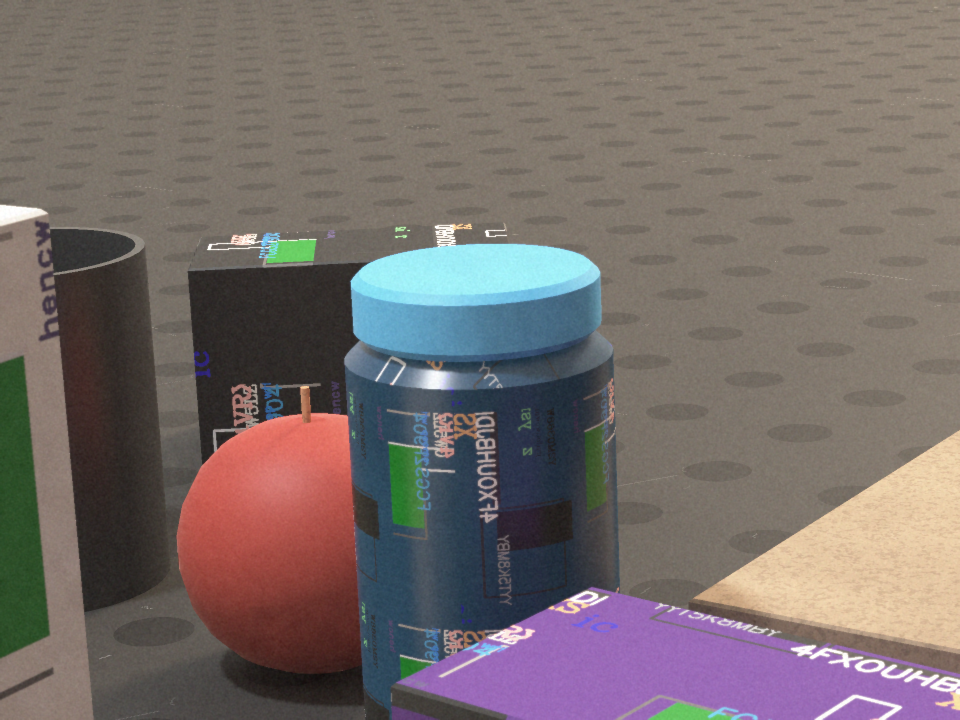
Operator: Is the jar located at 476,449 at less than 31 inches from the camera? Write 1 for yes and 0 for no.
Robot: 1
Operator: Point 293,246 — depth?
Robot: 34.9 inches
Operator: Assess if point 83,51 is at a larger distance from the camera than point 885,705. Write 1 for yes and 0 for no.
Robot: 1
